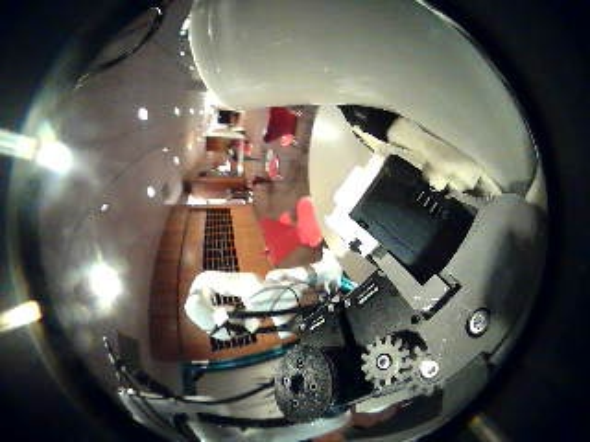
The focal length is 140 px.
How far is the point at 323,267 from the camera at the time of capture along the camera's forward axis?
0.590 metres

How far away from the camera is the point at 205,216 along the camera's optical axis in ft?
13.074

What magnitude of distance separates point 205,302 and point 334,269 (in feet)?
1.702

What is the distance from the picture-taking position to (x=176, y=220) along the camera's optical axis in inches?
138.26

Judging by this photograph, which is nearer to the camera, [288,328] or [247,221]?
[288,328]

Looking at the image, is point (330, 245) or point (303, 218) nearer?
point (330, 245)

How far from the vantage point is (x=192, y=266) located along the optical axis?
2791 mm

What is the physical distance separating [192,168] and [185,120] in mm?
2078

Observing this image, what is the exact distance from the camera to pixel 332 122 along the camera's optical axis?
505 mm

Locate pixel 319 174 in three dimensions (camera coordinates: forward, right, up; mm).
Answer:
(608, 118, 194)

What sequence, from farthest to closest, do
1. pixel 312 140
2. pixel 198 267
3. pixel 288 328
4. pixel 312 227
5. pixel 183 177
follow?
pixel 183 177 → pixel 198 267 → pixel 312 227 → pixel 312 140 → pixel 288 328

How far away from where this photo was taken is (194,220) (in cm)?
375.9

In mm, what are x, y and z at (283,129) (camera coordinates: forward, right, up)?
(1362, -116, 949)

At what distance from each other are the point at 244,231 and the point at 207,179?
9.637 ft

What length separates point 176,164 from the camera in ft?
11.626

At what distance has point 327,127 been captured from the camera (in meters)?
0.541

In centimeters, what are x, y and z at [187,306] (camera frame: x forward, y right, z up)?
(29.8, -31.3, -26.4)

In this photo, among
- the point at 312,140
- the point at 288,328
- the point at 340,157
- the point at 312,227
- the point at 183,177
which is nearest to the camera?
the point at 288,328

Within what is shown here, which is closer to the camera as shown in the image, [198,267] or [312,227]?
[312,227]

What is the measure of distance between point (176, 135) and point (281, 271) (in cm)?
505.3

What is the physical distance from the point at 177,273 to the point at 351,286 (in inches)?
145.12

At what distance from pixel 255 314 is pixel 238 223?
4118 mm

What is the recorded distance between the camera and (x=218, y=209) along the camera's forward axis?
14.371 ft
